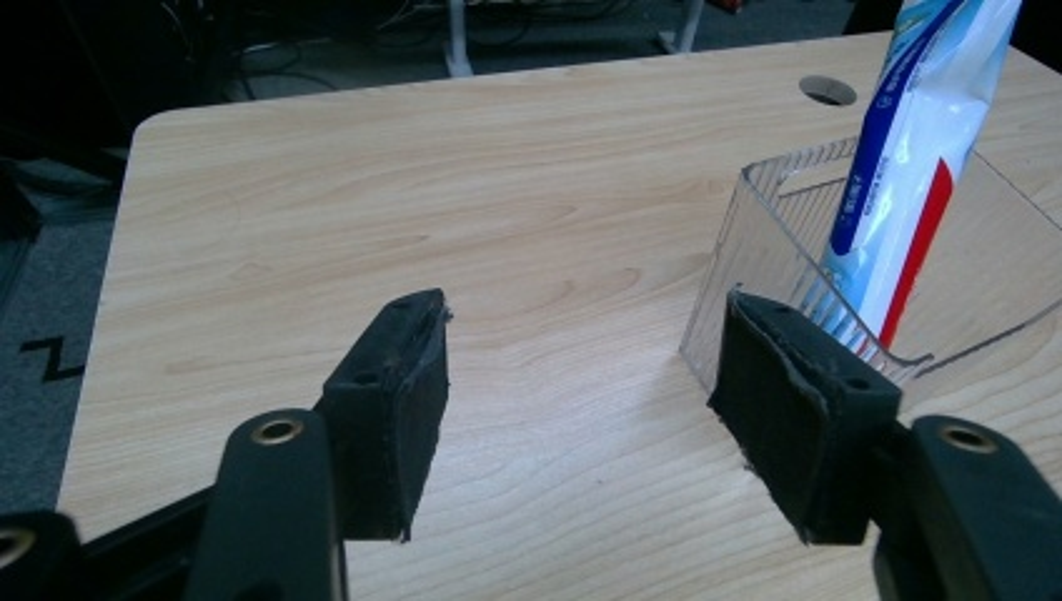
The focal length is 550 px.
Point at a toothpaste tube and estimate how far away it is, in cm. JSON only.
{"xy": [930, 101], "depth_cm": 20.6}
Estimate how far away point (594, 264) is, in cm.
32.9
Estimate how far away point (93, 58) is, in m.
1.050
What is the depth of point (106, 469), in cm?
23.6
